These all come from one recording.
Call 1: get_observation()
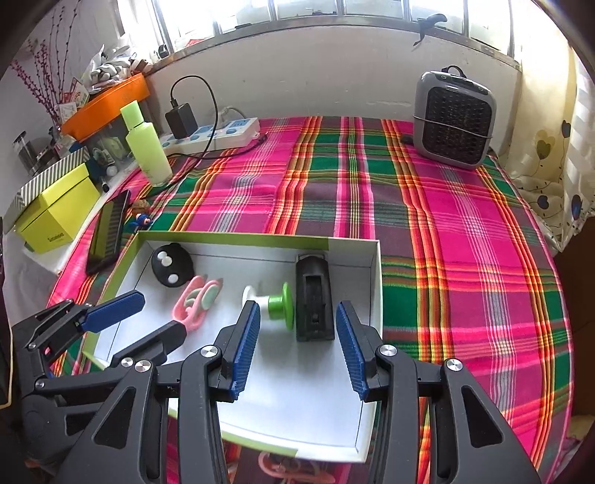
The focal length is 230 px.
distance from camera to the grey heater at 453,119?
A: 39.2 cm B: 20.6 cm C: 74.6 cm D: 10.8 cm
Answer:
B
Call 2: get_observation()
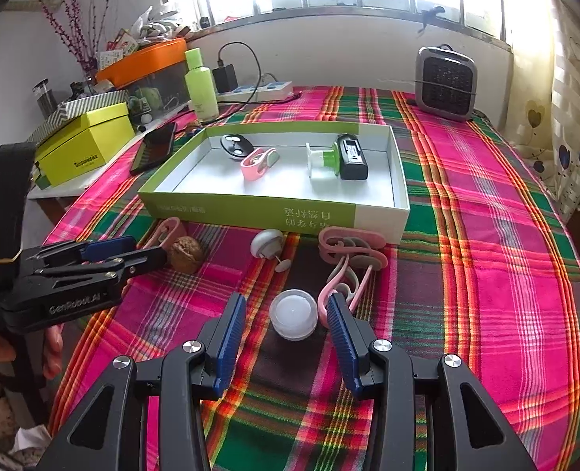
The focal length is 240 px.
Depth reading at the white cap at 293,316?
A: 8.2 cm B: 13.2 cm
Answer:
B
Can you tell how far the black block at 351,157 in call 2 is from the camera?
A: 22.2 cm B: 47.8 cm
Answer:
A
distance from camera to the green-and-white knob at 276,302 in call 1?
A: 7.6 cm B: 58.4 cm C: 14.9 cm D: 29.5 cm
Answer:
C
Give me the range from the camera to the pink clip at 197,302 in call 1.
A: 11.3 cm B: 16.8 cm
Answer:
B
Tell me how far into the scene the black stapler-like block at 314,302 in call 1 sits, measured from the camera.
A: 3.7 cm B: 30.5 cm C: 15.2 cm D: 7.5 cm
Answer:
C
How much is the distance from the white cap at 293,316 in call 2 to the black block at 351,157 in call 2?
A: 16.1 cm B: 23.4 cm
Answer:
A
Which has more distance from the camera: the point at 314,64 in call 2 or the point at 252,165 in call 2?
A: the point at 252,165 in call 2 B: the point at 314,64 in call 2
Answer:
B
